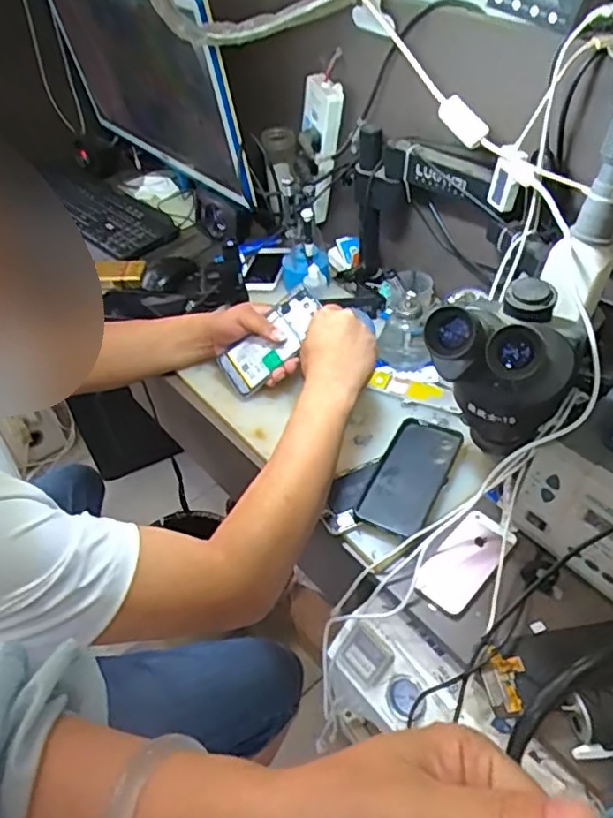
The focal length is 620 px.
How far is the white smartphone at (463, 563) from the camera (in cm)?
66.8
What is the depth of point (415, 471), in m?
0.731
